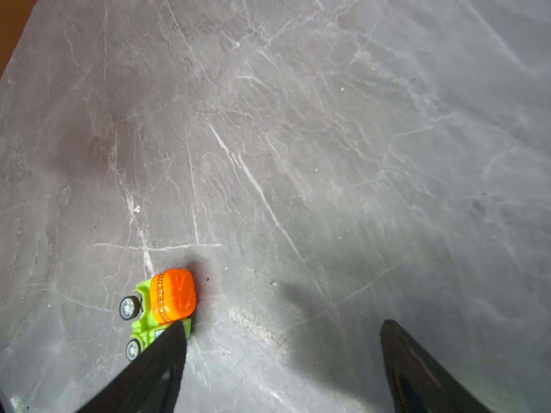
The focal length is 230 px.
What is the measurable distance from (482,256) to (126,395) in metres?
0.144

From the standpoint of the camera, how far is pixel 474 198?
0.361ft

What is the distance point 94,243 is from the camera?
21.4 cm

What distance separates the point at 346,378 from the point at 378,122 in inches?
5.18

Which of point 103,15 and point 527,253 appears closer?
point 527,253

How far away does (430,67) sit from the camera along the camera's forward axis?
0.127m

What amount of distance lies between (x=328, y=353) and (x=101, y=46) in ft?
1.211

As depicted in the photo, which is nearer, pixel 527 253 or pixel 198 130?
pixel 527 253

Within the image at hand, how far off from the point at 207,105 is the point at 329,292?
161mm

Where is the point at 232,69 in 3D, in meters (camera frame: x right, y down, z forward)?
(-0.035, -0.104, 0.186)

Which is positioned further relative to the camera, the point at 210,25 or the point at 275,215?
the point at 210,25

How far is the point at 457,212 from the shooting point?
0.112 meters

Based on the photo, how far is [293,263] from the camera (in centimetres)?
14.0

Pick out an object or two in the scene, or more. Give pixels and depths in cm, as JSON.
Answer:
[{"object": "truck", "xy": [164, 304], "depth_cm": 14.2}]

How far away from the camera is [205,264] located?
0.164 meters

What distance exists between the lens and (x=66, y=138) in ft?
0.866

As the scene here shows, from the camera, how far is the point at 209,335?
0.155 m

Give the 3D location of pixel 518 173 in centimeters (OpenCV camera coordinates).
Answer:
(11.4, -1.4, 10.5)
